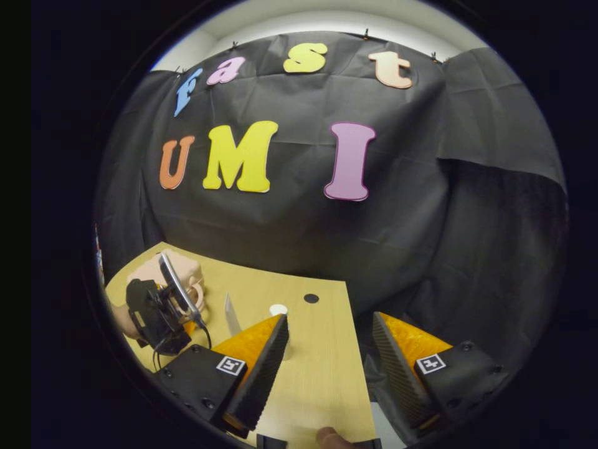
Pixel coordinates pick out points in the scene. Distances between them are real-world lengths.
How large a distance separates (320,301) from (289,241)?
29.3cm

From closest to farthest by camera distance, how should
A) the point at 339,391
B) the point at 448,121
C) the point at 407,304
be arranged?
the point at 339,391 → the point at 448,121 → the point at 407,304

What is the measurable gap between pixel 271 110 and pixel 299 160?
285 millimetres

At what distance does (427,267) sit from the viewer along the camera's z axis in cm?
77.1

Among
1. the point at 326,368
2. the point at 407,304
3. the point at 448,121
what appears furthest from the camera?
the point at 407,304

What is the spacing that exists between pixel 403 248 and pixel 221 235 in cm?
78.4

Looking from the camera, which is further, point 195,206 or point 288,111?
point 195,206

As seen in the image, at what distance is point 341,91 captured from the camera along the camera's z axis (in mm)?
648

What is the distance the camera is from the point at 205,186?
832 mm

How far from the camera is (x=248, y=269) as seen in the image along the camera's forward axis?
2.873 feet

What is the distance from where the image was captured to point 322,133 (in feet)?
2.285

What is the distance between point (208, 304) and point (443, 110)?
1.290 m

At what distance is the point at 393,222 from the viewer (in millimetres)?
747

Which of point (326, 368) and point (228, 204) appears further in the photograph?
point (228, 204)

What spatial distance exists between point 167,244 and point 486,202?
150.9 centimetres

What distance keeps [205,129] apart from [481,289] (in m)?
1.369

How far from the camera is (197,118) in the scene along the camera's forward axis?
2.581 ft

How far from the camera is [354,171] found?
0.708 m

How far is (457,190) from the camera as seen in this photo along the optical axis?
2.130 ft

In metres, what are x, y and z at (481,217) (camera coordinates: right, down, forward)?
(0.660, -0.052, 0.532)

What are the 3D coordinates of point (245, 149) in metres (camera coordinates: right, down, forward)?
(-0.224, -0.346, 0.761)

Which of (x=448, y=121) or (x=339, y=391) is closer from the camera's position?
(x=339, y=391)

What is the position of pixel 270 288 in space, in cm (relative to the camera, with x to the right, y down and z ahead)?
(-11.6, 27.3, 74.5)
